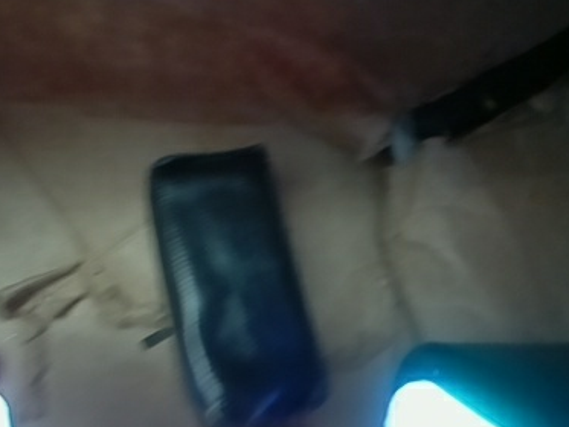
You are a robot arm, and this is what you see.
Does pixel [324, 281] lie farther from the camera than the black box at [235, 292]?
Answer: Yes.
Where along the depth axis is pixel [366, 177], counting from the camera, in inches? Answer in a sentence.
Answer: Pixel [366, 177] is at a depth of 5.2in.
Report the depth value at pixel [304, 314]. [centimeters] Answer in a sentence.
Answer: Pixel [304, 314] is at a depth of 8.4cm.
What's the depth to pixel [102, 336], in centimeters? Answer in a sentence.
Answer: The camera is separated from pixel [102, 336] by 11.5cm.
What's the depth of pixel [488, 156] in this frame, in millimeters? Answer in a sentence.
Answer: From the viewpoint of this photo, pixel [488, 156] is 112mm away.
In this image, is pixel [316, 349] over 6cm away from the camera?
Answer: Yes.
